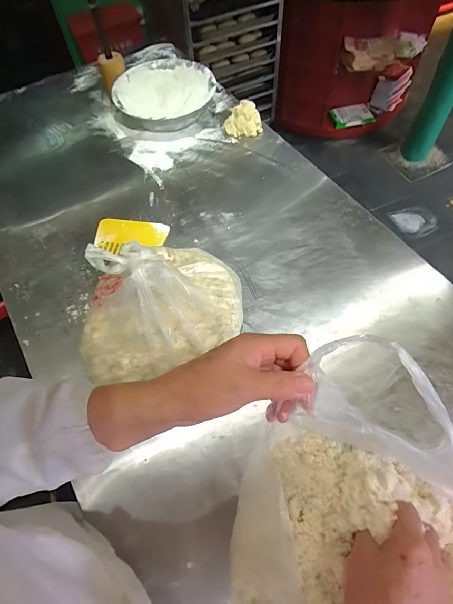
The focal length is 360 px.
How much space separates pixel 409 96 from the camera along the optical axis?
2.270 m

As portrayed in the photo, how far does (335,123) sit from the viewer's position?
6.708 ft

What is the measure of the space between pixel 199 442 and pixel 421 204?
1813mm

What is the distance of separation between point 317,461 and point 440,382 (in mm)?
374

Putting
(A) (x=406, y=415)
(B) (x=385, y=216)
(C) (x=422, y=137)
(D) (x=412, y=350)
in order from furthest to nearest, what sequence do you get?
1. (C) (x=422, y=137)
2. (B) (x=385, y=216)
3. (D) (x=412, y=350)
4. (A) (x=406, y=415)

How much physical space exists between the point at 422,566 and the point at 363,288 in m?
0.510

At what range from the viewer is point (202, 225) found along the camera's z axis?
84.9 centimetres

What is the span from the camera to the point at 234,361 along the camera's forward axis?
0.288m

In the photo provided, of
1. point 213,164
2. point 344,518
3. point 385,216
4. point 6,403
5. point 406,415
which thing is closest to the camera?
point 6,403

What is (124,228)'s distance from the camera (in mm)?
853

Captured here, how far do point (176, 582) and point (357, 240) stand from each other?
709 mm

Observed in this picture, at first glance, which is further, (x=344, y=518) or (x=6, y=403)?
(x=344, y=518)

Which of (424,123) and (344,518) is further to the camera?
(424,123)

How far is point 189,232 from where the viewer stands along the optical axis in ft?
2.768

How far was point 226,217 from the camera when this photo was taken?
859 millimetres

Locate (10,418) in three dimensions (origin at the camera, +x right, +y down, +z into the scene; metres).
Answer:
(-0.178, 0.096, 0.301)

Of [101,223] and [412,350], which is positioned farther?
[101,223]

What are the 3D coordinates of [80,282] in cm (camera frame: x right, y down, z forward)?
(-32.0, -4.3, 79.8)

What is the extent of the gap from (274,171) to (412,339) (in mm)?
522

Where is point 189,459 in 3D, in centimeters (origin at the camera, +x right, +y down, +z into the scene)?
(-6.2, 26.1, 60.6)

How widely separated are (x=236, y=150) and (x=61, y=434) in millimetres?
881

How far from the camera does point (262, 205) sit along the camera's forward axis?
871mm

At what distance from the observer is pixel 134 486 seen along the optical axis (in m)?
0.583
